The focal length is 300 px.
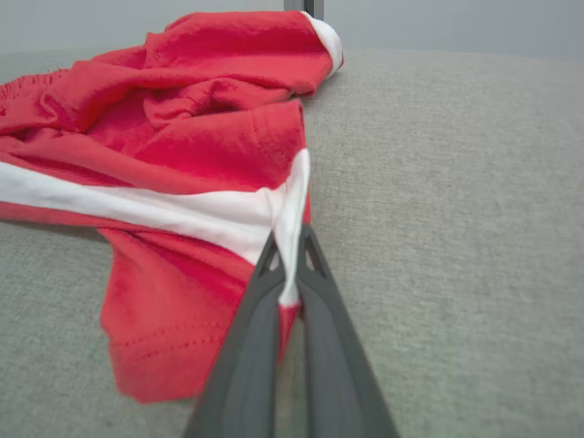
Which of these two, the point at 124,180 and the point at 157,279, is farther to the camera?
the point at 124,180

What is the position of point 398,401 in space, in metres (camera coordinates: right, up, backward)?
(0.033, -0.056, -0.091)

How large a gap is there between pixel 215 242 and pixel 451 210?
0.10 m

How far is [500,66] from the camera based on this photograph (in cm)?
24.1

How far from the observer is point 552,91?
0.20 metres

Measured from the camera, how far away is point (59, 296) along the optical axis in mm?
118

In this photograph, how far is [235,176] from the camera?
5.45 inches

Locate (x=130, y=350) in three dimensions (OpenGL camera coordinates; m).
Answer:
(-0.053, -0.043, -0.097)

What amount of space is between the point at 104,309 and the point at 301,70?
6.61 inches

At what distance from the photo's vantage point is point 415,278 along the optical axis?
11.4cm

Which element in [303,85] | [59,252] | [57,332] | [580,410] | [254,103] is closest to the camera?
[580,410]

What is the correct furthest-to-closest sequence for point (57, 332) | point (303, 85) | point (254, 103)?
point (303, 85)
point (254, 103)
point (57, 332)

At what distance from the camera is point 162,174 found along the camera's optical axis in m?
0.13

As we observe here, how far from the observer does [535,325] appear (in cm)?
10.0

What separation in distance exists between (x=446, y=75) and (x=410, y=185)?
14.0 centimetres

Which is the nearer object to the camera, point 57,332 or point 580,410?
point 580,410

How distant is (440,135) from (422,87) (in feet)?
0.21

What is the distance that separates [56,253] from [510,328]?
185 mm

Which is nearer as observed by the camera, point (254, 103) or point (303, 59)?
point (254, 103)

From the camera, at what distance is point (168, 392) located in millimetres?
93

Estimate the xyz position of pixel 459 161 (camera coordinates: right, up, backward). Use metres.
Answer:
(0.088, 0.030, -0.154)

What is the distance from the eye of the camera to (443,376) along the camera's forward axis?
94 mm

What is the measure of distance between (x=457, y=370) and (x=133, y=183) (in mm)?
148
